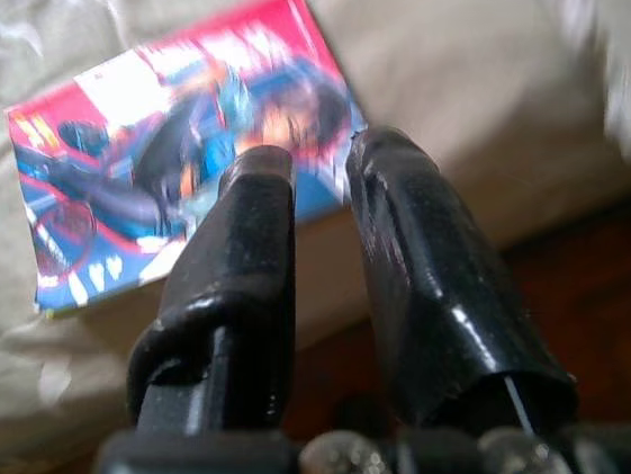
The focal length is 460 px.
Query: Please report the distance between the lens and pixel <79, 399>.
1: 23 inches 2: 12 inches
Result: 2
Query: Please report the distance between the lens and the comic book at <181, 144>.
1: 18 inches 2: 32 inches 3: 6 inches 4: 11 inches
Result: 4
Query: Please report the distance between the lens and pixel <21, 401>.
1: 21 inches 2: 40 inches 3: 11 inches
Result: 3
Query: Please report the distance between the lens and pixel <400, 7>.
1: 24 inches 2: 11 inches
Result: 2
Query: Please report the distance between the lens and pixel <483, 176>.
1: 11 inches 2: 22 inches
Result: 1
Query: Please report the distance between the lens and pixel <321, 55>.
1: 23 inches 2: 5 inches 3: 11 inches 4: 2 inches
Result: 3
